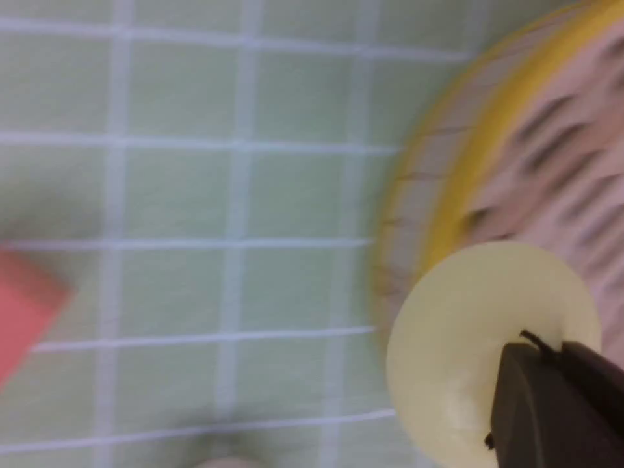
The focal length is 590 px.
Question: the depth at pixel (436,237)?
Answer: 0.199 m

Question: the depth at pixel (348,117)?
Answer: 0.246 m

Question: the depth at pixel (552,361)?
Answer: 0.105 m

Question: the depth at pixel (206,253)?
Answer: 0.241 m

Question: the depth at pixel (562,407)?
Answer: 0.092 m

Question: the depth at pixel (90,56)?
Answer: 0.221 m

